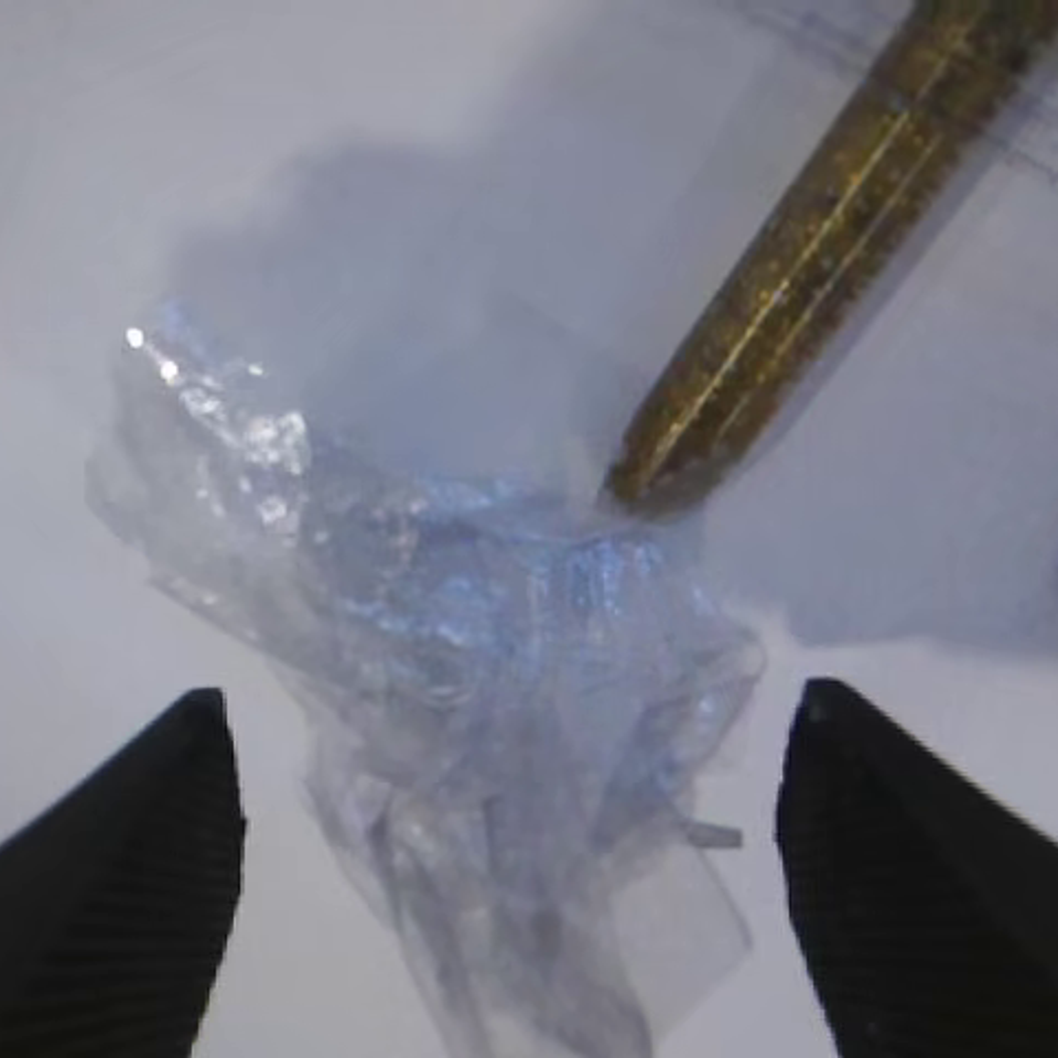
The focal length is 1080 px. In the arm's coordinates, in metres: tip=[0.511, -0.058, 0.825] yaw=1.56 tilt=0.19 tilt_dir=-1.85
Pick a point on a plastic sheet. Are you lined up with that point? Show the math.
Plastic sheet: at (444, 706)
Where the gripper would land: (543, 582)
Error right in the picture ≈ -0.015 m
Error up in the picture ≈ -0.021 m
Picture right, in the arm's axes = (cos(yaw), sin(yaw)) = (cos(1.56), sin(1.56)) = (0.011, 1.000)
Picture up, in the arm's axes = (-sin(yaw), cos(yaw)) = (-1.000, 0.011)
Move = error right * picture right + error up * picture up = -0.015 * (0.011, 1.000) + (-0.021) * (-1.000, 0.011) = (0.021, -0.015) m
New position = tip + move = (0.511, -0.058) + (0.021, -0.015) = (0.532, -0.073) m
Length of the move = sqrt(0.021^2 + (-0.015)^2) = 0.026 m
Lined up (within 0.02 m)? 0.026 >= 0.02, so no
